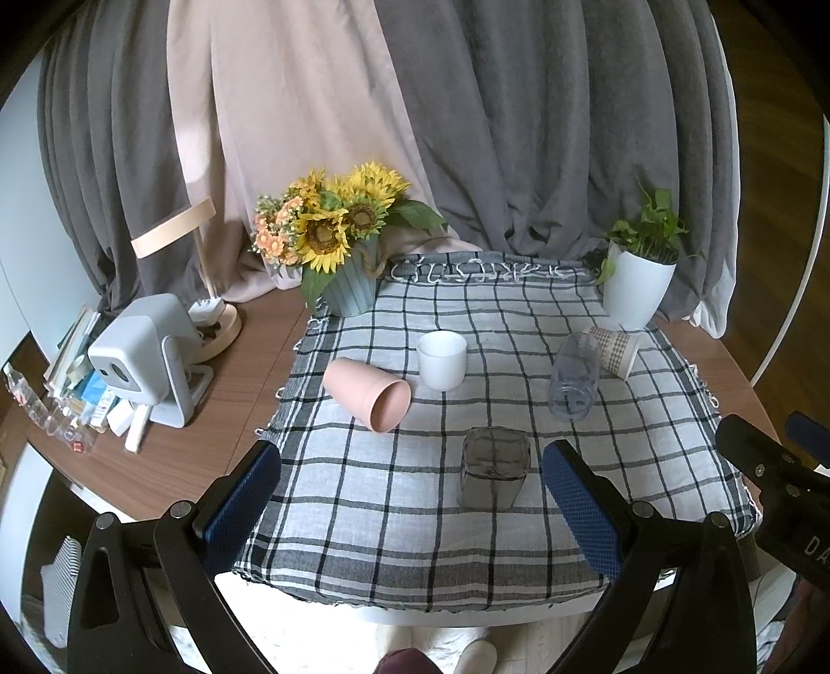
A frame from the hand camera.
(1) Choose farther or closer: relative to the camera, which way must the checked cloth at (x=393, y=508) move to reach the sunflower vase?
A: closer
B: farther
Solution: B: farther
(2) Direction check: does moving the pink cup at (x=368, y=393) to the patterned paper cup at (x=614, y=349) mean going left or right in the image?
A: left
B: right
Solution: B: right
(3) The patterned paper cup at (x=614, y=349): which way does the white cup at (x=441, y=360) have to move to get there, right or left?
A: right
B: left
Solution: A: right
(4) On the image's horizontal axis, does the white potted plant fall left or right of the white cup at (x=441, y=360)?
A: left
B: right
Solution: B: right
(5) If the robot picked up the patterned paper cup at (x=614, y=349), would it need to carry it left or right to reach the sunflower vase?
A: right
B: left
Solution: B: left
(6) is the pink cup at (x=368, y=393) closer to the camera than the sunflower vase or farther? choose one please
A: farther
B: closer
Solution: B: closer
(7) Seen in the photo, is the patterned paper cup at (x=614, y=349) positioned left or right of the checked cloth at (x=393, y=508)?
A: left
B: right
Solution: B: right
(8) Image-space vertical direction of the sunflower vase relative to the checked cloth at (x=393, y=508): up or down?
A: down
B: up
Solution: B: up
